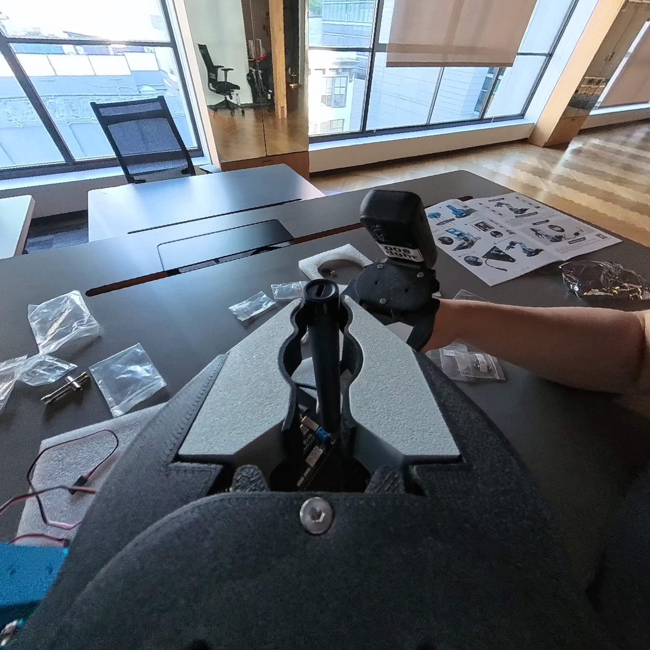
Tell me the distance from the camera to pixel [35, 423]. In centimetres, please.
~30 centimetres
Tell me the distance from the camera to pixel [562, 437]. In centimetres, please.
~31 centimetres
Tell me the distance from the camera to pixel [410, 460]. In centimetres, please.
~6 centimetres
Tell me the distance from the camera to pixel [457, 70]. In centimetres, please.
~383 centimetres
